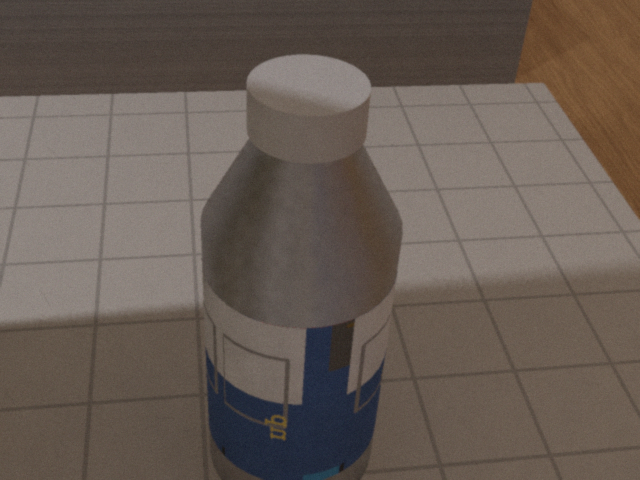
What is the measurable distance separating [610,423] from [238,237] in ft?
0.551

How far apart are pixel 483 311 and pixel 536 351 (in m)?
0.028

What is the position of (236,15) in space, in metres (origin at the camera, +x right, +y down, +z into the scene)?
(-0.050, -0.135, 0.520)

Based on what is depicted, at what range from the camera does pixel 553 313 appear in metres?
0.352

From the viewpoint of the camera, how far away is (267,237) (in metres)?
0.213

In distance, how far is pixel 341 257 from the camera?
0.214 meters

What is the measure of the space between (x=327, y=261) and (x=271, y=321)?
23 mm

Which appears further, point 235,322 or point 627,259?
point 627,259

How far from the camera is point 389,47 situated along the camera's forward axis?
0.549 meters

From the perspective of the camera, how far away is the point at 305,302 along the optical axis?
21.7cm

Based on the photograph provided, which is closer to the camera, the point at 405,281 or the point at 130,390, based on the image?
the point at 130,390

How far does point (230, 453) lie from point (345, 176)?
4.08 inches

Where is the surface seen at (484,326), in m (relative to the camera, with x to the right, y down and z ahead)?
(0.065, 0.034, 0.344)

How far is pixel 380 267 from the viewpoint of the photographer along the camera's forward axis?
22.2cm

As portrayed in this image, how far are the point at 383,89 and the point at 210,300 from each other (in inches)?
11.01

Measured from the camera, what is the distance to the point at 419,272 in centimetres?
36.7

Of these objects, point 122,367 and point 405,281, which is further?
point 405,281

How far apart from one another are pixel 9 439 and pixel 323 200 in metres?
0.152

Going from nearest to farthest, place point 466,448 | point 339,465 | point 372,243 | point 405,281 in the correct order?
point 372,243 → point 339,465 → point 466,448 → point 405,281

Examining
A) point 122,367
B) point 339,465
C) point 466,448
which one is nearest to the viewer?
point 339,465

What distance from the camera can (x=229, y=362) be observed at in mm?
241

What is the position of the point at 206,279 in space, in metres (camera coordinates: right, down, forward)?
(-0.031, 0.011, 0.234)

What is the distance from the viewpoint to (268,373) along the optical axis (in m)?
0.235
